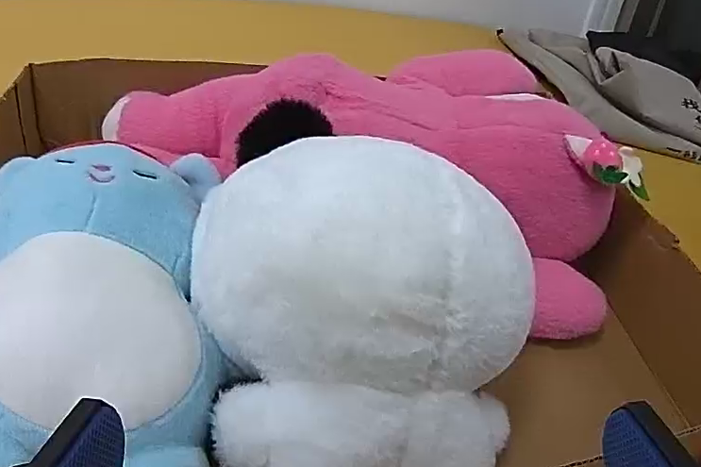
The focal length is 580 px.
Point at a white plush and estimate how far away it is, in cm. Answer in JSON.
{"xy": [358, 271], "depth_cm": 21.0}
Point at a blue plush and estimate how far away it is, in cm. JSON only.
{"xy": [54, 292], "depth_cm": 20.2}
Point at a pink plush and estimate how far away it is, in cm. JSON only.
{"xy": [478, 109], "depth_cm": 38.3}
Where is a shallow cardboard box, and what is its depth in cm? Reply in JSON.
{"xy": [646, 352], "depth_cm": 36.9}
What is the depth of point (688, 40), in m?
0.955
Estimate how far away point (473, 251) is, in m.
0.229
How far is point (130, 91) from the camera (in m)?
0.415
